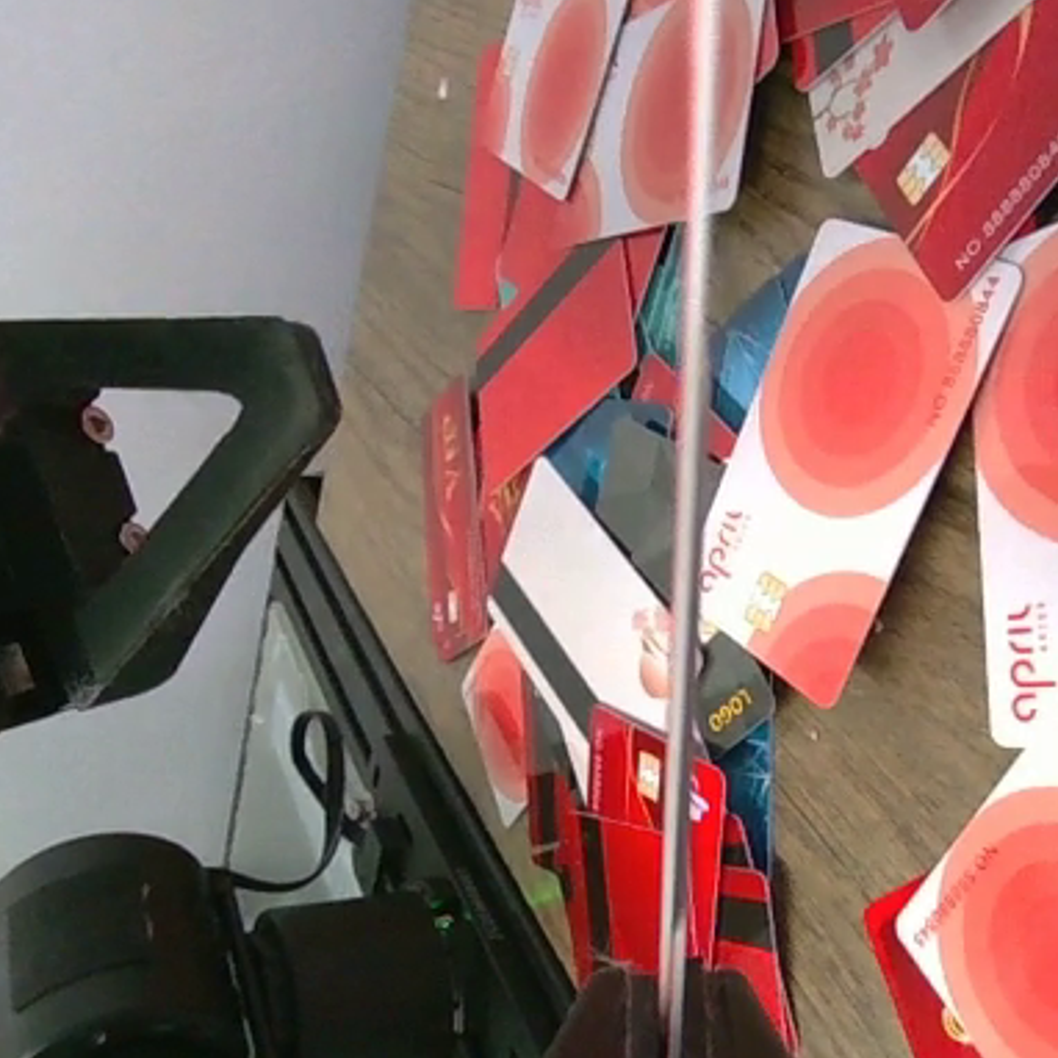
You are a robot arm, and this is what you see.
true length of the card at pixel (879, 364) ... 8 centimeters
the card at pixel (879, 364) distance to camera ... 20 centimeters
